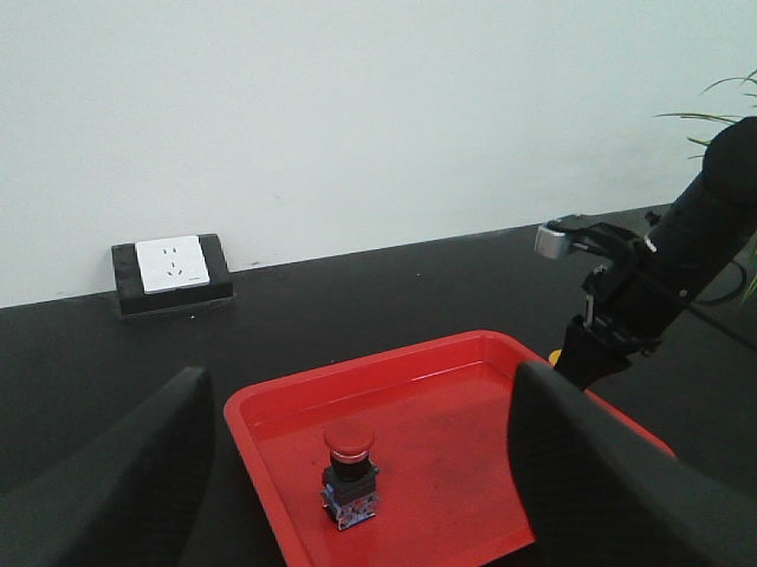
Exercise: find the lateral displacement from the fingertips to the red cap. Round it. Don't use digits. left by one centimetre
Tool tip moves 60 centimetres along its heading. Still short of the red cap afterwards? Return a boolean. false
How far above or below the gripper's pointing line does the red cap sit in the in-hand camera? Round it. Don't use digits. down by twenty-one centimetres
